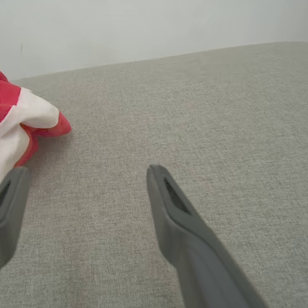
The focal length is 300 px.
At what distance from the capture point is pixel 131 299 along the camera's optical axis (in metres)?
0.162

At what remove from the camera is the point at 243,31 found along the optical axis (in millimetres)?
650

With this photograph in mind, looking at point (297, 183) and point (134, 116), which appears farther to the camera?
point (134, 116)

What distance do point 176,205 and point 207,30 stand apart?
604mm

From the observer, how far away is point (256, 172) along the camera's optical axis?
0.775 ft

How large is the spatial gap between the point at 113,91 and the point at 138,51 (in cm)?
31.0

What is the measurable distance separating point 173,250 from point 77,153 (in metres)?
0.184

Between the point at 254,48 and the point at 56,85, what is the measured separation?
0.926ft

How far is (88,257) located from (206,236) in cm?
11.9

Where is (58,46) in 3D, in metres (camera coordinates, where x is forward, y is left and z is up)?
(0.590, 0.194, 0.220)

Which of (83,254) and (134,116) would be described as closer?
(83,254)

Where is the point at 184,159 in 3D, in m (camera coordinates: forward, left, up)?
(0.247, -0.024, -0.004)

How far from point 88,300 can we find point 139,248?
44 millimetres

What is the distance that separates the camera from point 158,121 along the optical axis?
0.951 feet

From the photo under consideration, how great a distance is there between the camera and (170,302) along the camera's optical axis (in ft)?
0.532

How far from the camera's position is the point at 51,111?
0.222 metres

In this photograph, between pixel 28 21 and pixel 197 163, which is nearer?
pixel 197 163

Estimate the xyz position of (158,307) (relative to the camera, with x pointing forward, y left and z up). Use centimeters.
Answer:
(16.0, -0.2, -8.3)

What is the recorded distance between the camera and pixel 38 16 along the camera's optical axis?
1.813ft

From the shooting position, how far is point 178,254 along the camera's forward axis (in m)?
0.084

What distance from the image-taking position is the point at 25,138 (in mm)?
202

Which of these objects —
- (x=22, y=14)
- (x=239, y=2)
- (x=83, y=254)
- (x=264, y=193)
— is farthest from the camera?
(x=239, y=2)

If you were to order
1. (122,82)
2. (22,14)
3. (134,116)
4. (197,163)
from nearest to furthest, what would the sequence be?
(197,163) < (134,116) < (122,82) < (22,14)
